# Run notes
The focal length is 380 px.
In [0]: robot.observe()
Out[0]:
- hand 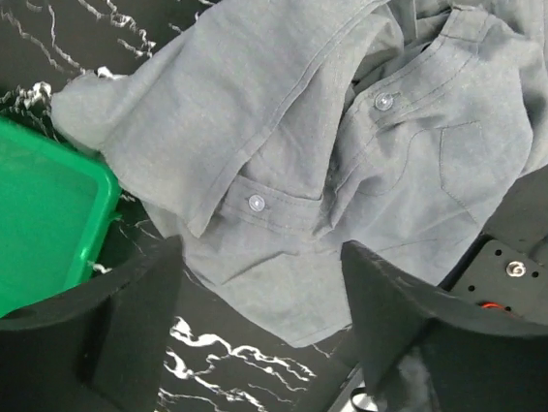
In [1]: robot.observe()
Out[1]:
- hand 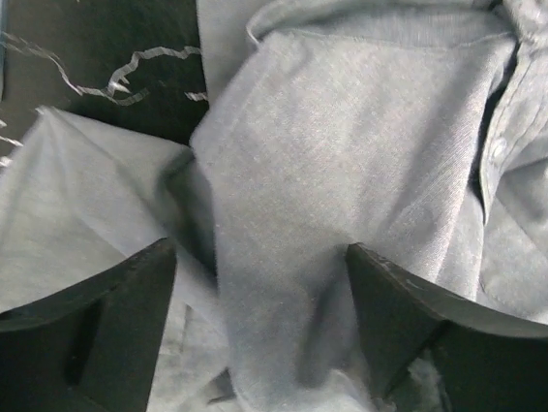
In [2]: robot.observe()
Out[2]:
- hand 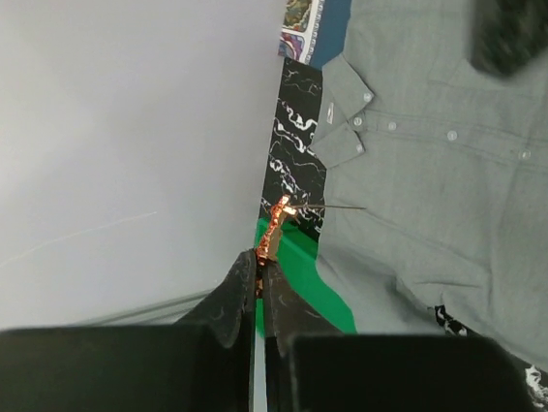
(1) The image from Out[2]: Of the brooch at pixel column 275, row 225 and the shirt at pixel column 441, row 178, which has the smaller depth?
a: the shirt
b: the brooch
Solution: b
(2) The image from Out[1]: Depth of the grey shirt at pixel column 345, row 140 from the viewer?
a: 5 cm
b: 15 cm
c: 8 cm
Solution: b
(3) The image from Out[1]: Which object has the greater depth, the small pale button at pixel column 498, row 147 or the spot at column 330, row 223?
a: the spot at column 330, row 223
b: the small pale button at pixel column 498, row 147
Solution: b
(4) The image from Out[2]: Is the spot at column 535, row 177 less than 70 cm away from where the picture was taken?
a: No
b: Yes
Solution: b
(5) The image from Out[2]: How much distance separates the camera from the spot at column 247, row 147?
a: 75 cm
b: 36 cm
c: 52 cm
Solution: a
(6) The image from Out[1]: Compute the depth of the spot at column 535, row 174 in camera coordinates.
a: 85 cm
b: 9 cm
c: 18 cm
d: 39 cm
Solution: c
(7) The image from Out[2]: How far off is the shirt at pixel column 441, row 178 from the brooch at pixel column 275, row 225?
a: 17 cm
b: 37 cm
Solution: b
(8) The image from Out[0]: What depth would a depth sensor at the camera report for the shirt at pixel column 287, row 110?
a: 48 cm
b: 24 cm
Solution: b
